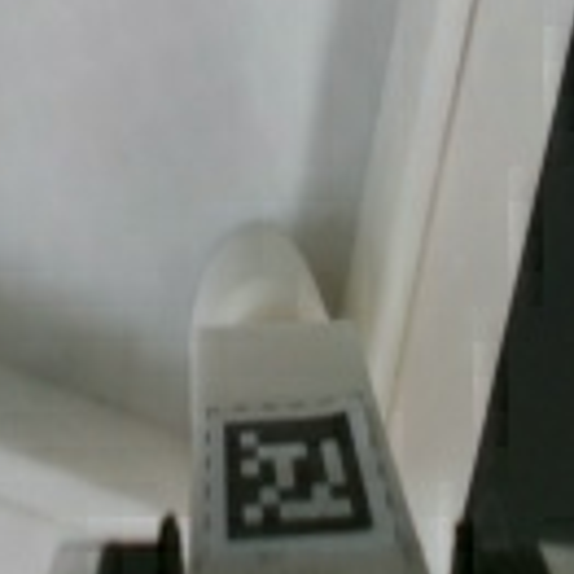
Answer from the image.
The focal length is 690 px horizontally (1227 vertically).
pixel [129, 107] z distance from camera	0.16 m.
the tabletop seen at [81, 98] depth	0.16 m.
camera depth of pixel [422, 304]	0.15 m.
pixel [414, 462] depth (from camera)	0.16 m.
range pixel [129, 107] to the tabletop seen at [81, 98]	0.01 m.
